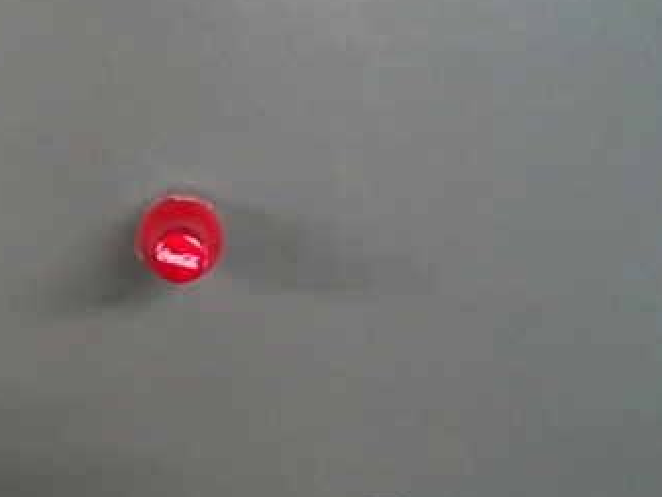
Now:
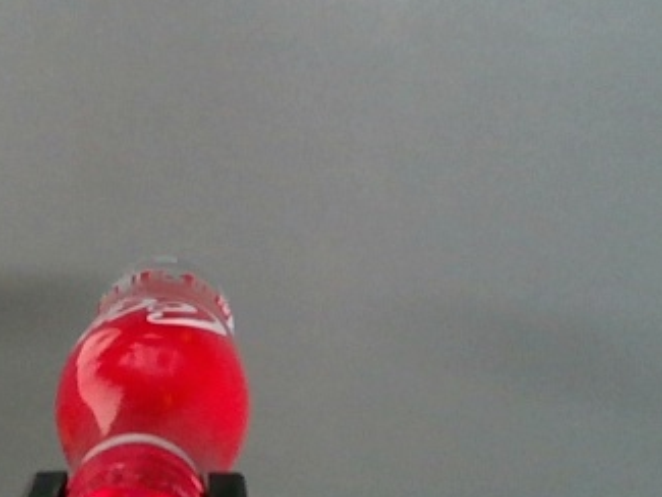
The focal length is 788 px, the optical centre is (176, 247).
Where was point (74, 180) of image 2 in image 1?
[51, 212]
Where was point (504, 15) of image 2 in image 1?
out of view
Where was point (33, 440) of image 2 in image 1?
[37, 494]
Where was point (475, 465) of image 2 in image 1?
[504, 462]
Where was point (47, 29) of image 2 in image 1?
[8, 62]
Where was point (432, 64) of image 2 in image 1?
[399, 52]
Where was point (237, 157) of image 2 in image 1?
[215, 169]
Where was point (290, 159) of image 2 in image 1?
[269, 165]
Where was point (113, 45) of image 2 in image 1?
[76, 71]
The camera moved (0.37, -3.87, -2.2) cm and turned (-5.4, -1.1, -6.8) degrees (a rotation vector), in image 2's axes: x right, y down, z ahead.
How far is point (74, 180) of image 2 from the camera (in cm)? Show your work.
In image 1: (51, 212)
Lens distortion: small
With the camera's turn undone = (51, 212) rotated by (5.4, 1.1, 6.8) degrees = (75, 124)
Parallax in y = 124 − 180 = -56 px
Pixels from centre = 124 − 247 = -123 px
Depth = (focal length × move down − pixels from centre × move ahead) ÷ parallax = (788 × (-3.87) − (-123) × (-2.2)) ÷ (-56) = (-3049.56 − 270.6) ÷ (-56) = -3320.16 ÷ (-56) = 59.3 cm
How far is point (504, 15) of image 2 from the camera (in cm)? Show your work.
In image 1: out of view, so can't triangulate
Estimated depth ≈ 54.9 cm
